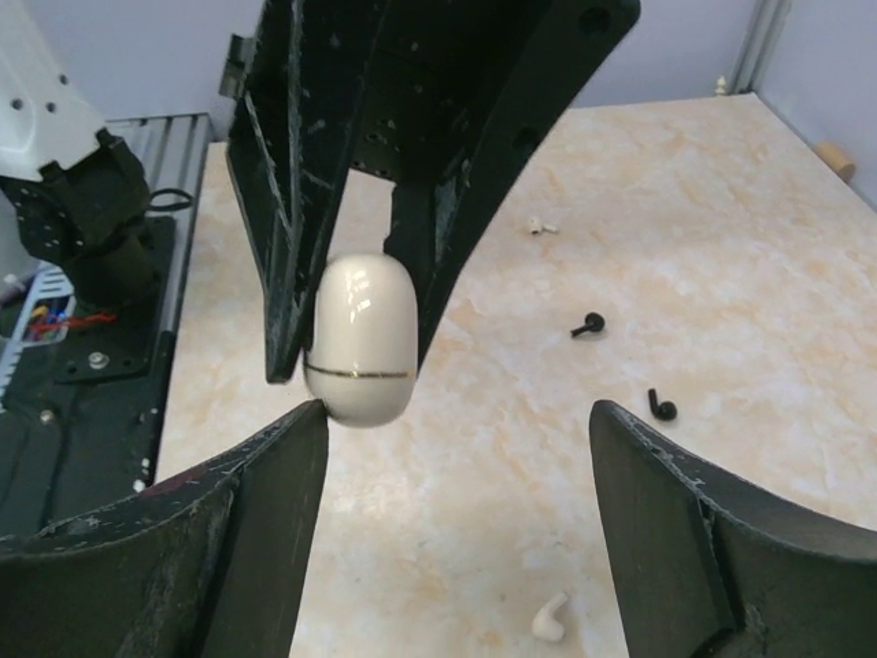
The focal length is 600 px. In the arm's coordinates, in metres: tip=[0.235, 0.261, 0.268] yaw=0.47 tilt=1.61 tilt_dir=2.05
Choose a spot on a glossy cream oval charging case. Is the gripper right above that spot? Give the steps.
Glossy cream oval charging case: at (361, 366)
Going straight down, the gripper lands: below the picture
Gap right in the picture ≈ -0.022 m
Gap up in the picture ≈ 0.000 m
Picture right, in the arm's axes = (cos(yaw), sin(yaw)) = (cos(0.47), sin(0.47)) = (0.892, 0.453)
Picture up, in the arm's axes = (-sin(yaw), cos(yaw)) = (-0.453, 0.892)
Move = gap right · picture right + gap up · picture up = -0.022 · (0.892, 0.453) + 0.000 · (-0.453, 0.892) = (-0.020, -0.010) m
Goal = tip + move = (0.235, 0.261) + (-0.020, -0.010) = (0.215, 0.251) m
Length of the move = √((-0.020)² + (-0.010)²) = 0.022 m
Lined up (within 0.02 m)? 0.022 ≥ 0.02, so no
